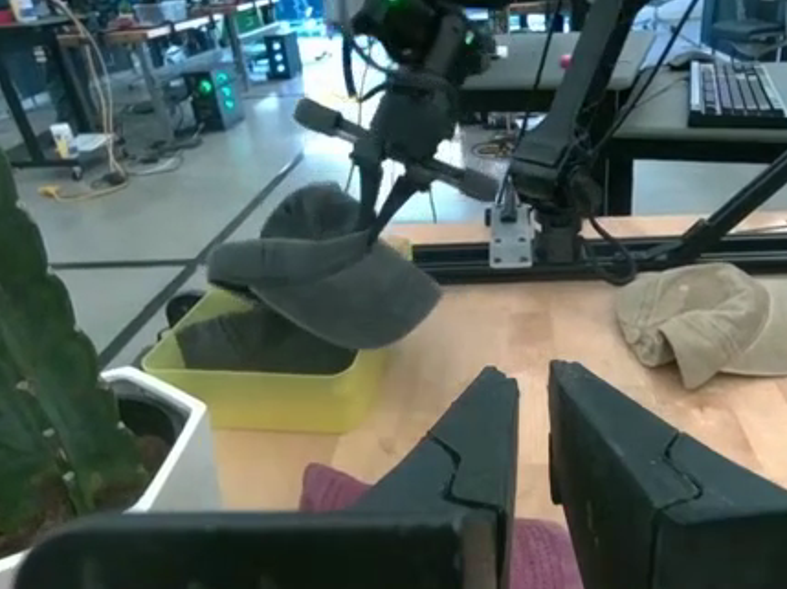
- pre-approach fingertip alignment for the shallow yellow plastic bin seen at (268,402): Left by 17.7 centimetres, down by 21.0 centimetres.
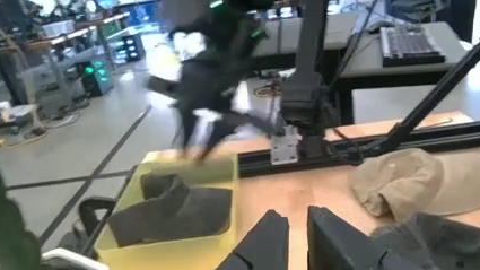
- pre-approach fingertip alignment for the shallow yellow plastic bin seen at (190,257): Left by 10.3 centimetres, down by 23.9 centimetres.
